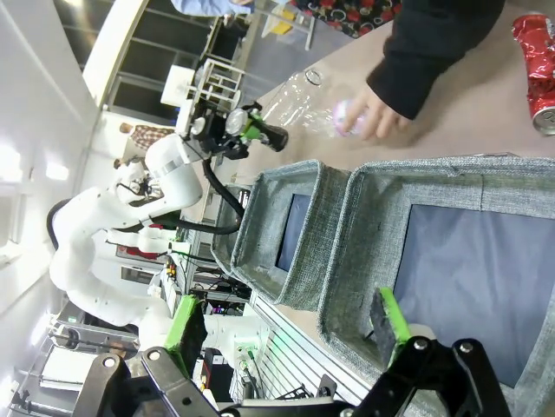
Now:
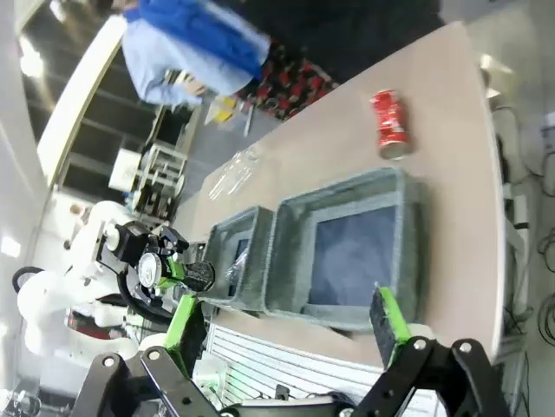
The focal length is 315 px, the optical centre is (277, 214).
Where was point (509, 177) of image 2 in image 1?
out of view
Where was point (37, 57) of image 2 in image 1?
out of view
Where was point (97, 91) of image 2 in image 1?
[146, 9]
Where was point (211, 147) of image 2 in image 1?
[269, 61]
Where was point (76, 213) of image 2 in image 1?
[127, 131]
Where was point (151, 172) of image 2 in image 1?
[205, 87]
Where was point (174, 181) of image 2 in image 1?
[230, 95]
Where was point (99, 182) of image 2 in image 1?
[150, 100]
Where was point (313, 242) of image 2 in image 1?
[402, 232]
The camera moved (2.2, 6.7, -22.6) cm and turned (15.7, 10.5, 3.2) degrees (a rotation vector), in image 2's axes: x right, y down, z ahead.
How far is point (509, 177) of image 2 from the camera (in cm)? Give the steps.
Same point in image 1: out of view, so can't triangulate
Estimated depth ~ 104.0 cm
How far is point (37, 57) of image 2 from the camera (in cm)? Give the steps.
Same point in image 1: out of view, so can't triangulate
Estimated depth ~ 402.7 cm
